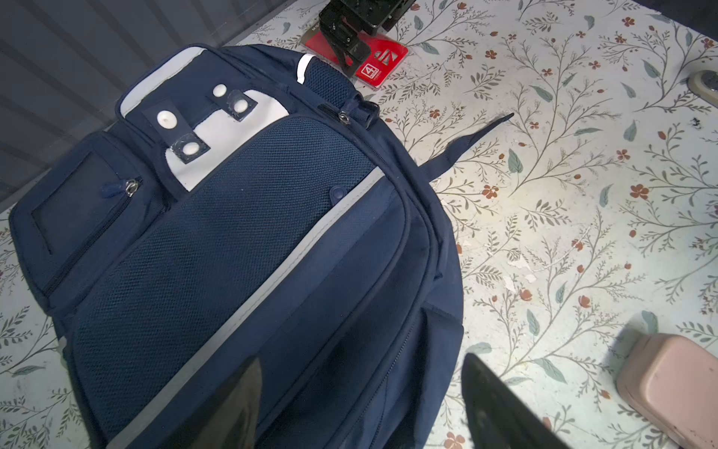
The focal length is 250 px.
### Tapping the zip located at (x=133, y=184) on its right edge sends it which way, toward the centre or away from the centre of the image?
away from the centre

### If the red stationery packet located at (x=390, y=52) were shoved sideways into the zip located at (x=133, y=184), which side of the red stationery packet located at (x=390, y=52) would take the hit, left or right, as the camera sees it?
left

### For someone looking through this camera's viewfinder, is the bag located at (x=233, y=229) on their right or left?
left

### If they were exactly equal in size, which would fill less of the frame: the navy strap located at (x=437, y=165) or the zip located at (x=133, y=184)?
the navy strap

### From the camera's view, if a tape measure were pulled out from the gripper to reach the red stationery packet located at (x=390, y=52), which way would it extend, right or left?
right

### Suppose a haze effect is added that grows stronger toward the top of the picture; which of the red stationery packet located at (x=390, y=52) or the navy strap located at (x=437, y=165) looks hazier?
the red stationery packet

